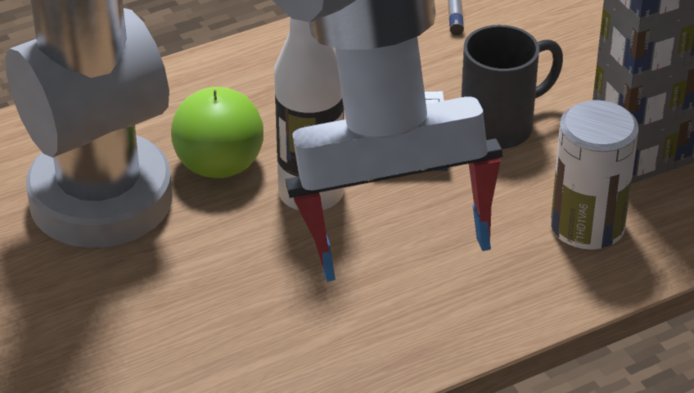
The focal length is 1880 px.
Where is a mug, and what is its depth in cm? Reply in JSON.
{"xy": [506, 79], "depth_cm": 169.2}
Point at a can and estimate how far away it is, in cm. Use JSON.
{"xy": [593, 174], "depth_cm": 158.3}
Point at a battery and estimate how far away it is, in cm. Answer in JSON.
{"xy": [456, 16], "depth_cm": 187.7}
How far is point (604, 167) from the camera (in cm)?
157.7
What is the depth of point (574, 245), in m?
1.642
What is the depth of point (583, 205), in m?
1.608
